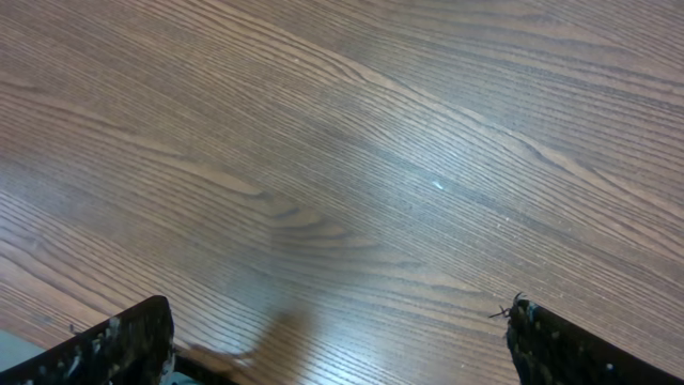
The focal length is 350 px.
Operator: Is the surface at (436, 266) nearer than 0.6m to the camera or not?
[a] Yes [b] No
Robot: [a] Yes
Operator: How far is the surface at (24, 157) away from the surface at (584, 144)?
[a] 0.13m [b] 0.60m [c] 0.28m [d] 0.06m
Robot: [b] 0.60m
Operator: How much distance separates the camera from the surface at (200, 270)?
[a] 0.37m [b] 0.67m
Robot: [a] 0.37m
